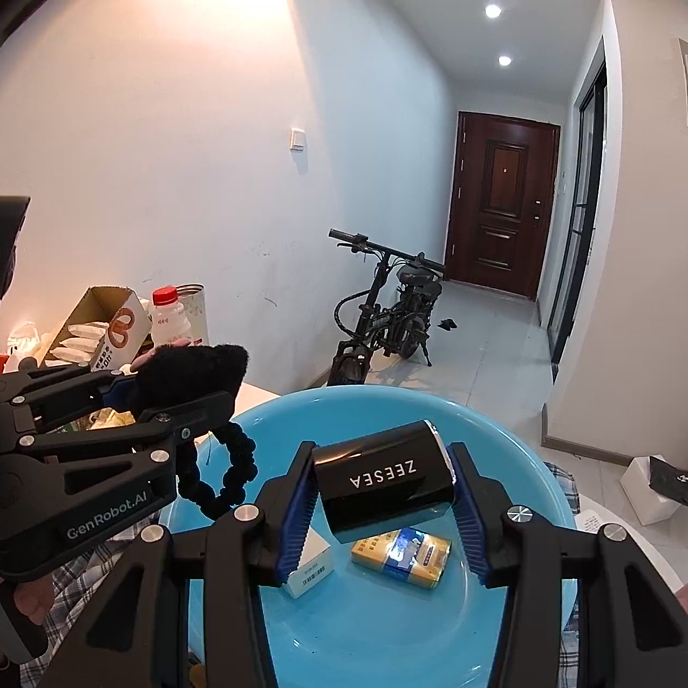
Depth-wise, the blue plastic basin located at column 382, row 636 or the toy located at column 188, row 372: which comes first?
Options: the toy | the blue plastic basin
the toy
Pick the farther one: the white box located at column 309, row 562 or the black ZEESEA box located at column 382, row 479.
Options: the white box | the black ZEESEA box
the white box
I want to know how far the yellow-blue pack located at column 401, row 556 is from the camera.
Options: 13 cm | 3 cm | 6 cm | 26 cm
26 cm
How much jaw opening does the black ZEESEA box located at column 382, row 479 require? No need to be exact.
4 cm
